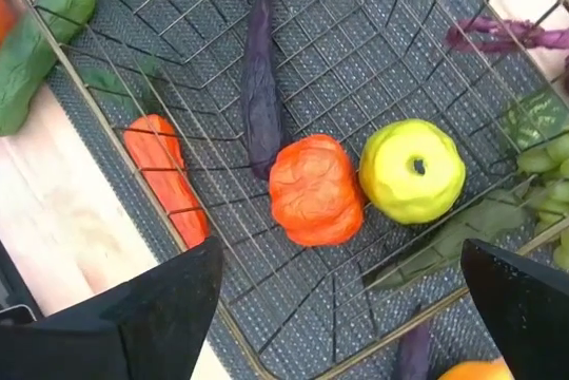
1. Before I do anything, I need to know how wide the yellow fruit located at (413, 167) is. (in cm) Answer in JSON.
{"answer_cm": 7.0}
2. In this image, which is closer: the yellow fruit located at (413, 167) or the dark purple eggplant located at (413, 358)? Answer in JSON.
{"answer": "yellow fruit"}
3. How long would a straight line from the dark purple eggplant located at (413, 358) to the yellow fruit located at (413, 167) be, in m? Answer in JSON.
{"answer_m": 0.148}
